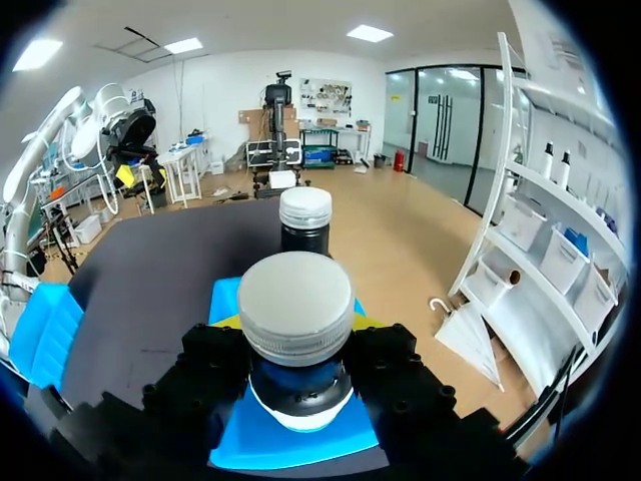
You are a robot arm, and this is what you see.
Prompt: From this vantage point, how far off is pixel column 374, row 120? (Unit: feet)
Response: around 13.4 feet

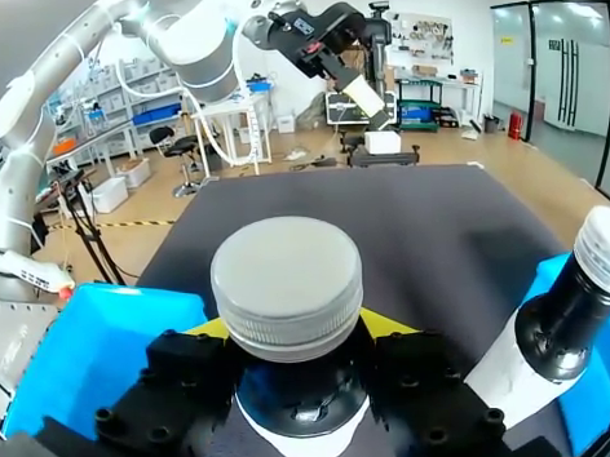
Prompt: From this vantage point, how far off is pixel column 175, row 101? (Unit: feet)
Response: around 11.7 feet

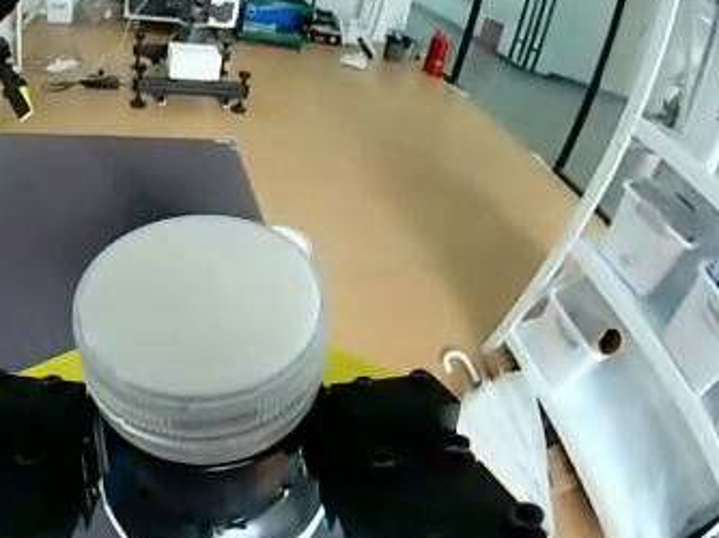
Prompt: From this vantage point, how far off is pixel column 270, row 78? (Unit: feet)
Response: around 9.8 feet

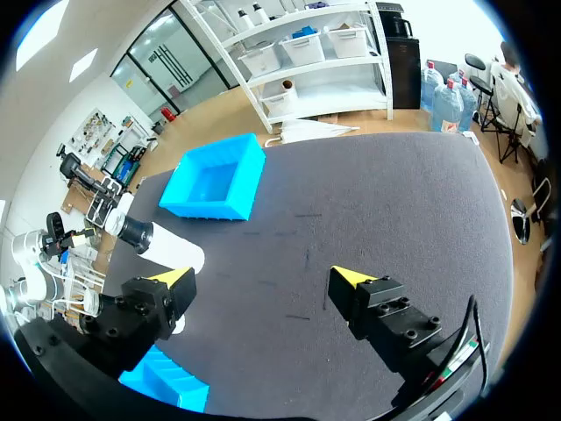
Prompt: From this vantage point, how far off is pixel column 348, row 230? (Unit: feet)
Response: around 0.9 feet

